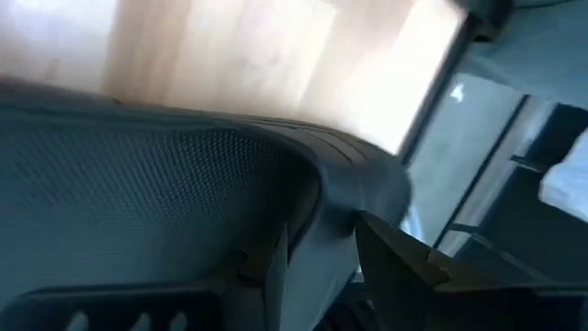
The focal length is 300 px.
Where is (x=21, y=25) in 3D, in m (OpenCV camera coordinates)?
(-0.103, -0.054, 0.111)

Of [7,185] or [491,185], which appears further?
[491,185]

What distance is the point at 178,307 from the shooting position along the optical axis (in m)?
0.036

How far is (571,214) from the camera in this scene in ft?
5.238

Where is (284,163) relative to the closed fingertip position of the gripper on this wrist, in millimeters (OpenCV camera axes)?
(-15, -21, 15)

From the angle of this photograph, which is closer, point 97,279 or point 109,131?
point 109,131

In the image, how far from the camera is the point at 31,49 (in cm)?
11.5

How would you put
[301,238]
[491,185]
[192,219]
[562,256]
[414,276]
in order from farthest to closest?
1. [491,185]
2. [562,256]
3. [192,219]
4. [301,238]
5. [414,276]

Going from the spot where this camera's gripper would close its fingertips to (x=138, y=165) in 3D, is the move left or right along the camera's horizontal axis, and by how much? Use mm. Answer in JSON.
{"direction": "left", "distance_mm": 72}

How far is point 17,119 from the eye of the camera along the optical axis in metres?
0.098

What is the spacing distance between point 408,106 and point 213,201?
142mm

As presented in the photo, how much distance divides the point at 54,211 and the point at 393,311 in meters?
0.128

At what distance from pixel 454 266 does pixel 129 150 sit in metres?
0.112

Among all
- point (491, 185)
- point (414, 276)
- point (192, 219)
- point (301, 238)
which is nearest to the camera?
point (414, 276)

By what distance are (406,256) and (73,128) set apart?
11.5 centimetres

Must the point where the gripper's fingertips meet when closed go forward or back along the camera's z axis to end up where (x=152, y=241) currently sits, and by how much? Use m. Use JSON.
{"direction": "forward", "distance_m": 0.024}

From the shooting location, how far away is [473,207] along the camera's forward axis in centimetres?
197.2

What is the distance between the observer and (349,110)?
7.27 inches

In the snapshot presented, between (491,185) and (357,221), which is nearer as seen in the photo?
(357,221)

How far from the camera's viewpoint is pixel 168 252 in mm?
139

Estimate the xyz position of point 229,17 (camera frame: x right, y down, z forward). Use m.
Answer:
(-0.032, -0.073, 0.141)

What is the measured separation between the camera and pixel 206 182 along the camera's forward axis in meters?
0.126

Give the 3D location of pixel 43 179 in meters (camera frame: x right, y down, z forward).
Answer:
(-0.094, 0.004, 0.109)

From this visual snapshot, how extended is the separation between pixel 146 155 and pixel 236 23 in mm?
78

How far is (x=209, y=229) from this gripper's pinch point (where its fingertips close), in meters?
0.059

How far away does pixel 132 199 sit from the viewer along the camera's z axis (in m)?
0.122

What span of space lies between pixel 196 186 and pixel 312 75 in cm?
9.1
